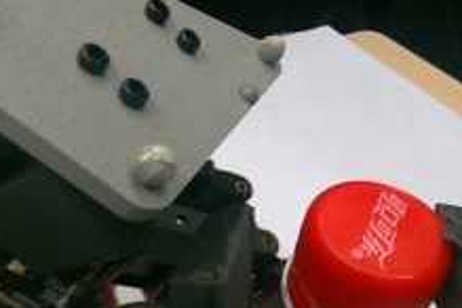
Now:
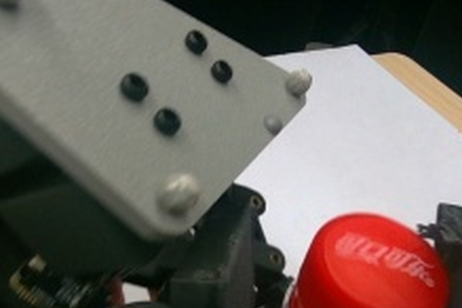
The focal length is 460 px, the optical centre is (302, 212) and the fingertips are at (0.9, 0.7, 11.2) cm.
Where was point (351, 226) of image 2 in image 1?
[343, 194]
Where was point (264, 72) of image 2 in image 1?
[234, 41]
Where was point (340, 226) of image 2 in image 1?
[332, 196]
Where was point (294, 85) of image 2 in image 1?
[267, 52]
